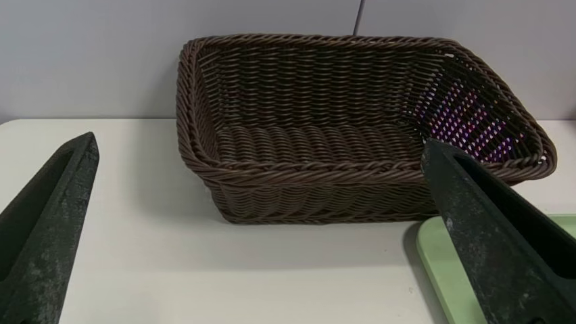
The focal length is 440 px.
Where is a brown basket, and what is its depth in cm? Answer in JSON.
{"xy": [310, 111], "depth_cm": 48.7}
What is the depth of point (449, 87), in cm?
45.0
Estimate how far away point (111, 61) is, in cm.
46.4
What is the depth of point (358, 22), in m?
0.444
